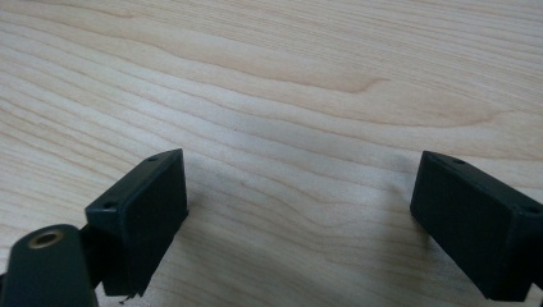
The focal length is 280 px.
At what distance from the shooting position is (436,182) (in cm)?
7.9

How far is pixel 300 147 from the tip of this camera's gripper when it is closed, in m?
0.009

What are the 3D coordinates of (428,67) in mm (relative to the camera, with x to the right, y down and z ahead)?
(75, -41, 133)

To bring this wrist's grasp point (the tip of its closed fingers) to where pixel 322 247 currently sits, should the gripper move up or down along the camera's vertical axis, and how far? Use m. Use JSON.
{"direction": "down", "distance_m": 0.026}

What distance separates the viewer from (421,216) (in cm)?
9.3

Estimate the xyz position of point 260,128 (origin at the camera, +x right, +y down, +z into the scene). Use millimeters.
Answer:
(-4, -10, 118)

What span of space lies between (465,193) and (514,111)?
8.3 centimetres

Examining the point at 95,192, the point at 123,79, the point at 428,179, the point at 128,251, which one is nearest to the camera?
the point at 128,251

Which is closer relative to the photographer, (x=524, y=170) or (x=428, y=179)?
(x=428, y=179)

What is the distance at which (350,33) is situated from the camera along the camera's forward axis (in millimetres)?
143

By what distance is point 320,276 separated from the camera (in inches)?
3.68

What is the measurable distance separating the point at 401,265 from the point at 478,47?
117 millimetres

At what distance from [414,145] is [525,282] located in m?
0.062

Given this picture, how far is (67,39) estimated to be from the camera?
143 mm

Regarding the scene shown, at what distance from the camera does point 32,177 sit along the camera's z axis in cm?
10.9

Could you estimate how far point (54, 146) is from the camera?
0.115 m

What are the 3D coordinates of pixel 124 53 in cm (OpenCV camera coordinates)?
(-7.3, -5.0, 13.8)

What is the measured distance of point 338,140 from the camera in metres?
0.115

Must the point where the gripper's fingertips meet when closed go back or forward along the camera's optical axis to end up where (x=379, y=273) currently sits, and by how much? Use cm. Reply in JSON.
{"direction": "back", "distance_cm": 1.9}

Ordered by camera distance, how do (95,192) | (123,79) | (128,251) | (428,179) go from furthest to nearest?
(123,79) → (95,192) → (428,179) → (128,251)

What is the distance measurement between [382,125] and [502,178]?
0.163 ft

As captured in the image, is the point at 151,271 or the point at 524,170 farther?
the point at 524,170

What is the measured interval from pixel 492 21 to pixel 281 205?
0.150 meters

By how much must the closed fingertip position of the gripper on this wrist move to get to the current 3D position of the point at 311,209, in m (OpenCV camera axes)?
(0.006, 0.014, -0.009)

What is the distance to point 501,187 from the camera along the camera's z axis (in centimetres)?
6.6

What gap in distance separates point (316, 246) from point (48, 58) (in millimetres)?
155

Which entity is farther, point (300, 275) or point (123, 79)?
point (123, 79)
